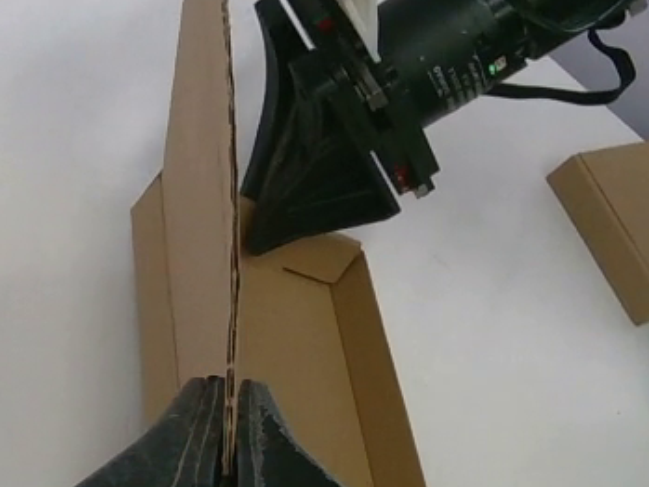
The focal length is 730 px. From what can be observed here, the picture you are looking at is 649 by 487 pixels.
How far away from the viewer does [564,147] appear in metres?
0.625

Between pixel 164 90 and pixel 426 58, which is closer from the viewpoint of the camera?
pixel 426 58

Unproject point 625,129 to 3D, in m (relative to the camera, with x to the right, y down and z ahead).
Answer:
(0.270, -0.101, 0.692)

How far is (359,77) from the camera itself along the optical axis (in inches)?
11.24

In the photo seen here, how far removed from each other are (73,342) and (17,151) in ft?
0.359

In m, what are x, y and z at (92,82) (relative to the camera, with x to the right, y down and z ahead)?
(-0.133, -0.092, 0.415)

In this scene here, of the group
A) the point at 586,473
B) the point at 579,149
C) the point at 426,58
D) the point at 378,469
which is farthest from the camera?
the point at 579,149

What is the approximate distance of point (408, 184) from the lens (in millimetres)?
347

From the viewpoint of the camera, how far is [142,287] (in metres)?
0.337

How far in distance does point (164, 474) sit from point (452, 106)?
264mm

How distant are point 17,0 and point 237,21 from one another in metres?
0.145

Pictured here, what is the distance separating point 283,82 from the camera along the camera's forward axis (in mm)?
324

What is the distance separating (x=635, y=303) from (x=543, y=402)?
0.132m

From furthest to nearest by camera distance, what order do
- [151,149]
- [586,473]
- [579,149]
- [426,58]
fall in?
[579,149]
[586,473]
[151,149]
[426,58]

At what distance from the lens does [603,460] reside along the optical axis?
0.469 meters

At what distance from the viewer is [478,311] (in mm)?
479

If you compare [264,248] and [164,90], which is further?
[164,90]

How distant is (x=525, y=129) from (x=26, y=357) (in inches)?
17.32

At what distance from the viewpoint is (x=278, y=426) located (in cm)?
11.0

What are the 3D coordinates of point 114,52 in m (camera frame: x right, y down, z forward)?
(-0.126, -0.113, 0.435)

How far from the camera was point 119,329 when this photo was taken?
0.347 meters

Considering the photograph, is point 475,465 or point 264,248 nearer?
point 264,248

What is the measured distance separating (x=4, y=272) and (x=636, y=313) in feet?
1.438
